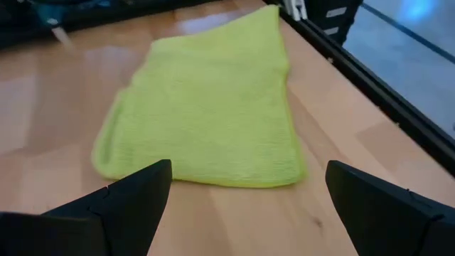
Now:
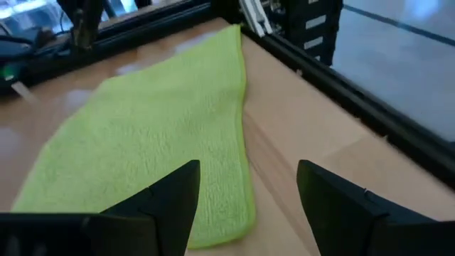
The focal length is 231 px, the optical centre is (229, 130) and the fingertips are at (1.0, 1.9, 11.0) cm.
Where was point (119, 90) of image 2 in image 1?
[174, 51]
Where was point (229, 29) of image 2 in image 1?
[269, 9]
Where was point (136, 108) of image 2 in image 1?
[197, 71]
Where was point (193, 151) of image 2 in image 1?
[251, 116]
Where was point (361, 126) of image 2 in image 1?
[381, 113]
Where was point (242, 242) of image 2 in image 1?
[295, 187]
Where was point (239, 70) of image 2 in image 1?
[281, 51]
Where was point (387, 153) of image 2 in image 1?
[400, 137]
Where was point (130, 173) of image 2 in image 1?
[202, 127]
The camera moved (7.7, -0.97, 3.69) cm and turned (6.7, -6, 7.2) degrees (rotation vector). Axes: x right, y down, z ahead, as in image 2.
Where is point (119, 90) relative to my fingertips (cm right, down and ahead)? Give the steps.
Match in image 1: (174, 51)
Lens distortion: small
Without the rotation = (174, 51) rotated by (-6.7, 6, -7.2) degrees = (193, 87)
Disparity in x = 193 - 119 = 74 px
Pixels from centre = 193 - 229 = -36 px
Depth = (focal length * move right - pixels from centre * move ahead) / disparity = (231 * 7.7 - (-36) * 3.69) / 74 = (1778.7 - (-132.84)) / 74 = 1911.54 / 74 = 25.8 cm
Right of the camera = (x - centre x) * depth / focal length = (119 - 229) * 25.8 / 231 = -12.3 cm
Down from the camera = (y - centre y) * depth / focal length = (90 - 130) * 25.8 / 231 = -4.5 cm
Offset = (right, down, depth) - fingertips = (-12.3, -4.5, 25.8) - (1.0, 1.9, 11.0) = (-13.3, -6.4, 14.8) cm
Between the fingers? no
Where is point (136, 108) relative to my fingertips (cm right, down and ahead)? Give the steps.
Match in image 1: (197, 71)
Lens distortion: small
Without the rotation = (197, 71) rotated by (-6.7, 6, -7.2) degrees = (217, 102)
Disparity in x = 217 - 136 = 81 px
Pixels from centre = 217 - 229 = -12 px
Depth = (focal length * move right - pixels from centre * move ahead) / disparity = (231 * 7.7 - (-12) * 3.69) / 81 = (1778.7 - (-44.28)) / 81 = 1822.98 / 81 = 22.5 cm
Right of the camera = (x - centre x) * depth / focal length = (136 - 229) * 22.5 / 231 = -9.1 cm
Down from the camera = (y - centre y) * depth / focal length = (108 - 130) * 22.5 / 231 = -2.1 cm
Offset = (right, down, depth) - fingertips = (-9.1, -2.1, 22.5) - (1.0, 1.9, 11.0) = (-10.1, -4.0, 11.5) cm
Between the fingers? no
